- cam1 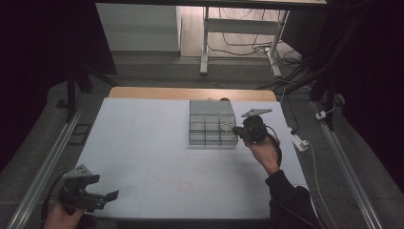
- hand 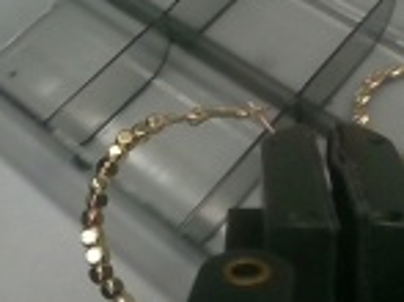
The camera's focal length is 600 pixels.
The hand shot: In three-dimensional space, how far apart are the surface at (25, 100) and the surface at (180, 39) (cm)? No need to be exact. 6
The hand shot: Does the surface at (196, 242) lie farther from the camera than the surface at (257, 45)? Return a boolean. False
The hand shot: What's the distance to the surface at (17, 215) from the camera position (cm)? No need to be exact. 21
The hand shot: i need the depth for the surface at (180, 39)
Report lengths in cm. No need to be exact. 23
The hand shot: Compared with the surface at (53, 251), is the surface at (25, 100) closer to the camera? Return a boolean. False
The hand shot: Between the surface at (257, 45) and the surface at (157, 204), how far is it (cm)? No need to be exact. 7
